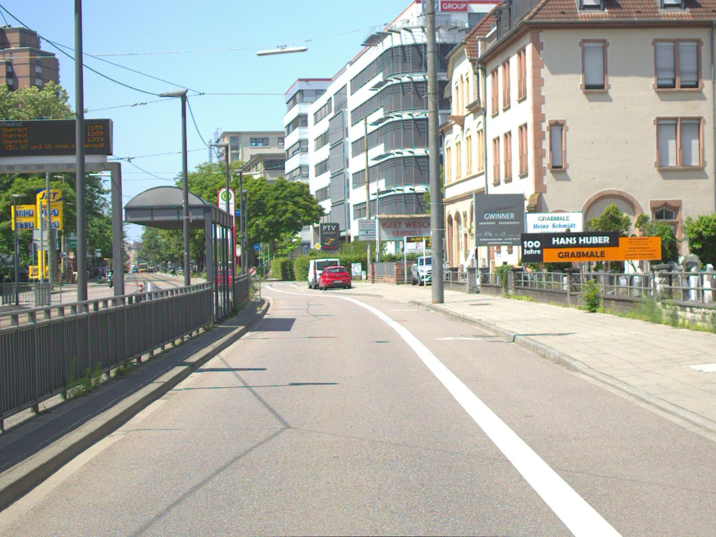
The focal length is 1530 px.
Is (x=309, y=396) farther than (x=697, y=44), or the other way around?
(x=697, y=44)

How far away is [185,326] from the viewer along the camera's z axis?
82.4 feet

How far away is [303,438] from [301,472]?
201 centimetres

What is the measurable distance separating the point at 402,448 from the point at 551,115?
53984 millimetres

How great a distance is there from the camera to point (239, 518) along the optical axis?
29.1ft

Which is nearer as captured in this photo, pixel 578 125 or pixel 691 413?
pixel 691 413

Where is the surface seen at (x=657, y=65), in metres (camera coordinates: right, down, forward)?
(12.81, -8.61, 65.32)

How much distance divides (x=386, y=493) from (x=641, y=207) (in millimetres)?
56995

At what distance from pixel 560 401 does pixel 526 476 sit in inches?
228

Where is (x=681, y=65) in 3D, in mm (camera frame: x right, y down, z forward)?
(13867, -8654, 65574)

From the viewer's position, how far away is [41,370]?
1375 cm

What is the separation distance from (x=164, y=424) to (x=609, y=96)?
53.3m

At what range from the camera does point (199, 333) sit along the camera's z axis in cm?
2744

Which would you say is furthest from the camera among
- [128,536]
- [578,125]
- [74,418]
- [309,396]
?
[578,125]

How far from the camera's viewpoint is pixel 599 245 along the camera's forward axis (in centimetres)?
5211

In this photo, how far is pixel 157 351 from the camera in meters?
21.5

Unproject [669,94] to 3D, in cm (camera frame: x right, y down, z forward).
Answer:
(1333, -737, 6538)

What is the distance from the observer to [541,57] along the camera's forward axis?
6545 centimetres

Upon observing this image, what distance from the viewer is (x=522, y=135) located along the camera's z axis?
71.0 m

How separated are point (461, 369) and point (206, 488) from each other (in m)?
11.5

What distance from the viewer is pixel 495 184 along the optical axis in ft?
258

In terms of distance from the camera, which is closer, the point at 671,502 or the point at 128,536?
the point at 128,536

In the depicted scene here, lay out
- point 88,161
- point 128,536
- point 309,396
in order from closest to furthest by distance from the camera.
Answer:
point 128,536 → point 309,396 → point 88,161
